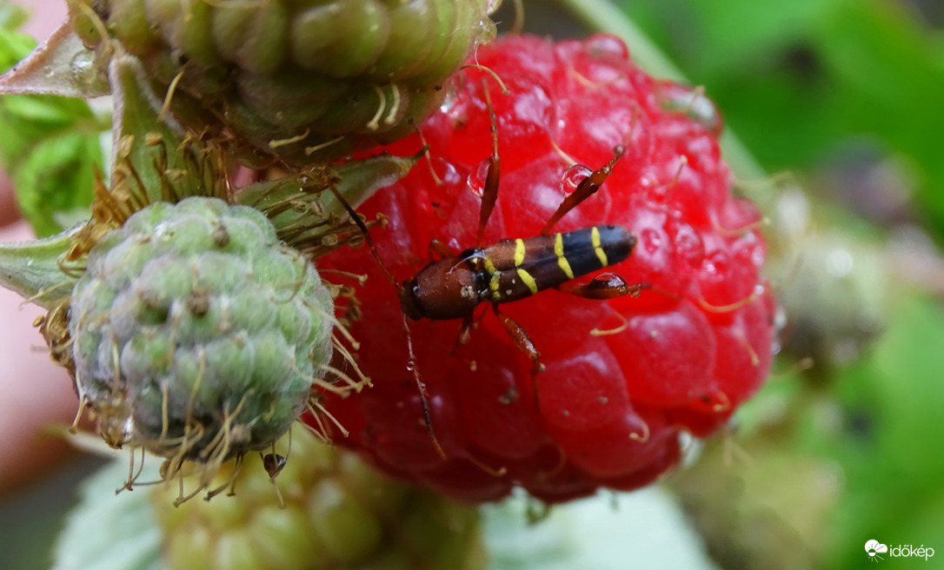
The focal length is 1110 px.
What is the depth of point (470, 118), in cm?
4.7
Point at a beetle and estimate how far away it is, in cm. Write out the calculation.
Pixel: (515, 270)
Endpoints: (407, 335), (622, 154)
Size in the image = √((622 - 407)² + (335 - 154)²) = 281 px
Real size ≈ 1.2 cm
Depth = focal length · real size / size in the image = 1110 · 1.2 / 281 = 4.7 cm
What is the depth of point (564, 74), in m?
0.051
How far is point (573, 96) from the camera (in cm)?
5.1
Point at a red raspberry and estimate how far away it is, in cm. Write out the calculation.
Pixel: (588, 367)
Endpoints: (489, 500), (636, 69)
Size in the image = √((636 - 489)² + (500 - 69)²) = 455 px
Real size ≈ 2.0 cm
Depth = focal length · real size / size in the image = 1110 · 2.0 / 455 = 4.9 cm
